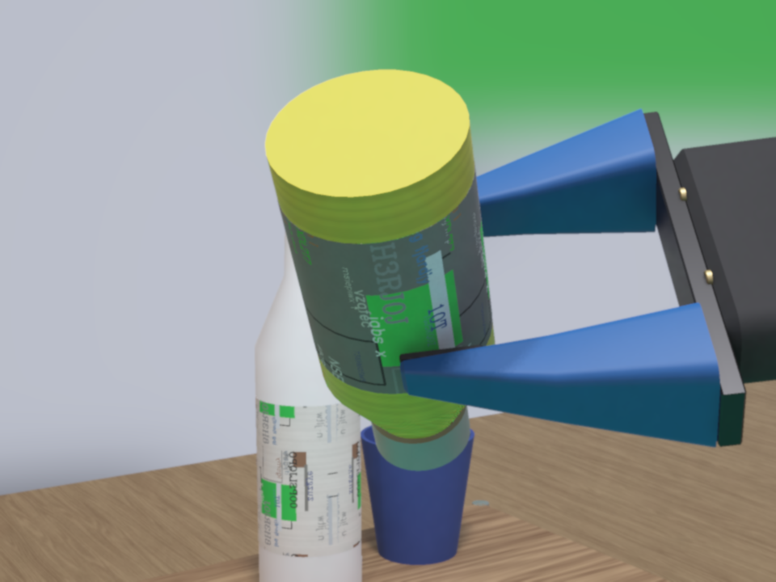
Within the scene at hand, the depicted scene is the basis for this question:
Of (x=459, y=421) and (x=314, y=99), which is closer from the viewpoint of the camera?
(x=314, y=99)

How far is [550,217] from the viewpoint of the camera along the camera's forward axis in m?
0.379

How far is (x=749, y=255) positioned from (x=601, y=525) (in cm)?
367.7

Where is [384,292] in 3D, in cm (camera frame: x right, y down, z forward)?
(-0.1, 0.0, 32.3)

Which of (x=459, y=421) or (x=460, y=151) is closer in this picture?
(x=460, y=151)

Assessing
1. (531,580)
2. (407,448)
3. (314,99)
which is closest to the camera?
(314,99)

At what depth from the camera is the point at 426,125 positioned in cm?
31.7

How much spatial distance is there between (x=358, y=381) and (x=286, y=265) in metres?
0.565

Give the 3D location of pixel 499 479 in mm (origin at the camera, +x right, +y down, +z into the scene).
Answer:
(381, 643, 4370)

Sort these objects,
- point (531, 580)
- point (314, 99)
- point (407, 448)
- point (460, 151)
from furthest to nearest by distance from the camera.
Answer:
1. point (531, 580)
2. point (407, 448)
3. point (314, 99)
4. point (460, 151)

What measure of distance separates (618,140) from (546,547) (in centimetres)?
71.8

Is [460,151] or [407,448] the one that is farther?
[407,448]

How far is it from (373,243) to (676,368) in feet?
0.261

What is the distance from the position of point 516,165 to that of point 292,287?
1.757ft

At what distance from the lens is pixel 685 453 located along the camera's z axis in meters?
4.672

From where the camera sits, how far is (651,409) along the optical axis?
0.318 meters

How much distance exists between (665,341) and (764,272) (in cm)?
3.6

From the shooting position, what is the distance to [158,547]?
12.235 feet

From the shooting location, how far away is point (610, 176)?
0.369 m

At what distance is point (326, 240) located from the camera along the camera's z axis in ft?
1.032

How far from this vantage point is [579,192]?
37.2 centimetres

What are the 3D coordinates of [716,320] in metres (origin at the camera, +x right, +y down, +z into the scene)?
(0.083, 0.007, 0.324)

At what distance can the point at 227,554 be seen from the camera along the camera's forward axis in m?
3.667
